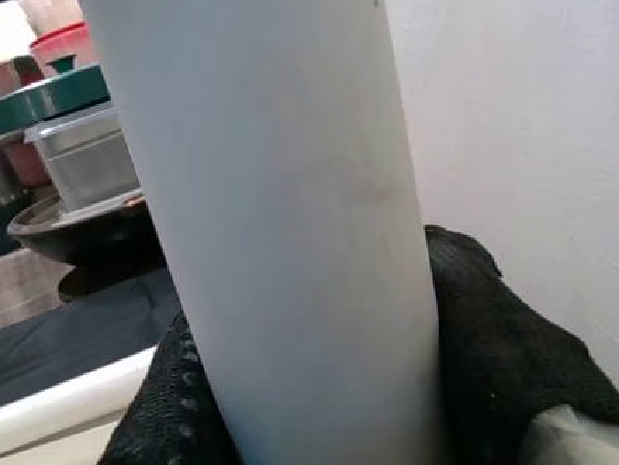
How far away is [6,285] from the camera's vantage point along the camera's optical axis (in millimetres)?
623

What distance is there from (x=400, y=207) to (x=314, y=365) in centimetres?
1.9

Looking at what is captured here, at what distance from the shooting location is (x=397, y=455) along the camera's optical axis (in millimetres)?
67

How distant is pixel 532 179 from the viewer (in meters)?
0.377

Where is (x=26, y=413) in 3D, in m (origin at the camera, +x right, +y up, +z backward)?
(-0.184, -0.117, -0.353)

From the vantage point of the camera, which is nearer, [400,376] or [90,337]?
[400,376]

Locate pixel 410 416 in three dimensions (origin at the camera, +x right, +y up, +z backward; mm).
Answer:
(12, -22, -67)

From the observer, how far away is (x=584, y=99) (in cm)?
32.9

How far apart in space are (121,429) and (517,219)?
37.4cm

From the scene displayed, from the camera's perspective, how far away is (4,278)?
621 millimetres

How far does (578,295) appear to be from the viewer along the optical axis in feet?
1.184

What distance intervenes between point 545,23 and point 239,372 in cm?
34.3

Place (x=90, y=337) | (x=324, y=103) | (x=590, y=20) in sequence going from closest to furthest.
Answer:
(x=324, y=103) < (x=590, y=20) < (x=90, y=337)

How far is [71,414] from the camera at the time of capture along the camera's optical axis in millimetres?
366

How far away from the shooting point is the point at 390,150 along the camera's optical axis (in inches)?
2.44

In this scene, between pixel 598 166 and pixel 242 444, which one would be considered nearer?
pixel 242 444

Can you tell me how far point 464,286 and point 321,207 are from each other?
25 millimetres

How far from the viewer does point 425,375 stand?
0.067 metres

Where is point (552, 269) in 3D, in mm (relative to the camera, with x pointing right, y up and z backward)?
(157, -25, -377)

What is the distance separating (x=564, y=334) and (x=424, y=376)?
17 mm

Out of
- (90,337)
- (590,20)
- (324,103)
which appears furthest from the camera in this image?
(90,337)

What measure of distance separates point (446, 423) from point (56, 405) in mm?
358
